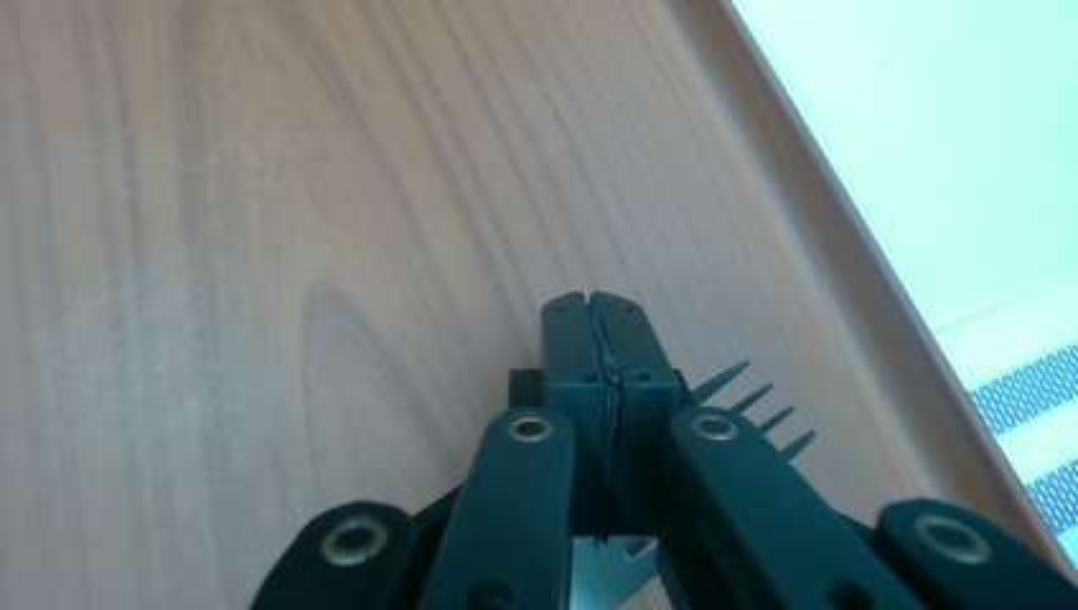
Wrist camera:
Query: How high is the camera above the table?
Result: about 11.5 centimeters
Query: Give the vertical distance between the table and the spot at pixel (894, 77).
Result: about 0.0 centimeters
